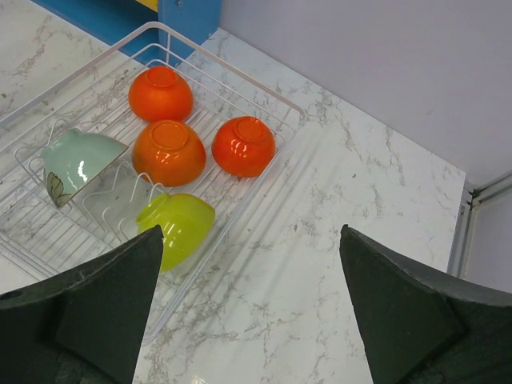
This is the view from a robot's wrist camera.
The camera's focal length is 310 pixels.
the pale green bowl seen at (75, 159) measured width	0.090 m.
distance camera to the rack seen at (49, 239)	0.436 m.
